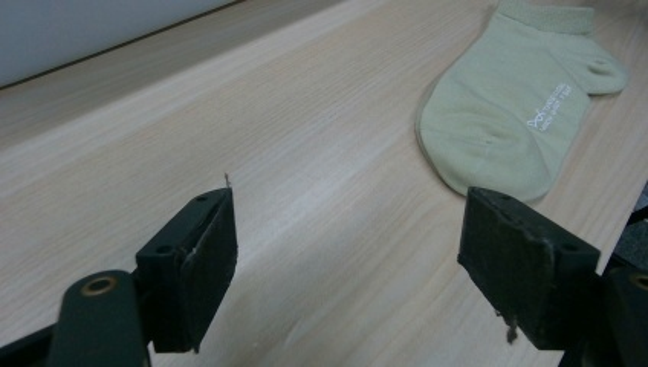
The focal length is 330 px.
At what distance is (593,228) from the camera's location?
16.4 cm

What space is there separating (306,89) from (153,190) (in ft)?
0.30

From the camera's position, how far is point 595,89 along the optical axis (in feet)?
0.72

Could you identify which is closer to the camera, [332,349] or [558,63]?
[332,349]

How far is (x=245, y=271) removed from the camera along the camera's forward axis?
0.415 feet

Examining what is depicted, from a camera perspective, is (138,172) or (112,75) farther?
(112,75)

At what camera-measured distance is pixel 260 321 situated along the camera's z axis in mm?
119

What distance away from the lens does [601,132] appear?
20.1 centimetres

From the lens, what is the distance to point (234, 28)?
19.2 centimetres

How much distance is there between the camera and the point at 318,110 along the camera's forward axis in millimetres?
172

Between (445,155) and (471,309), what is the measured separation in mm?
74

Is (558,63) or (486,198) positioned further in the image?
(558,63)

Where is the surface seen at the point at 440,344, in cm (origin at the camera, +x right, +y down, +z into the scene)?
(4.4, 6.1, 12.5)

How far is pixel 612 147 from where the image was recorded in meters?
0.20

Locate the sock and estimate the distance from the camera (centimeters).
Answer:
(518, 115), 19.5 centimeters

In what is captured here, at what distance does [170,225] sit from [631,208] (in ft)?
0.72

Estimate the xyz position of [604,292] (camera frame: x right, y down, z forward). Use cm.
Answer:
(5.2, 2.0, 6.1)

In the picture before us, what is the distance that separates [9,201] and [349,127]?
14.4 cm
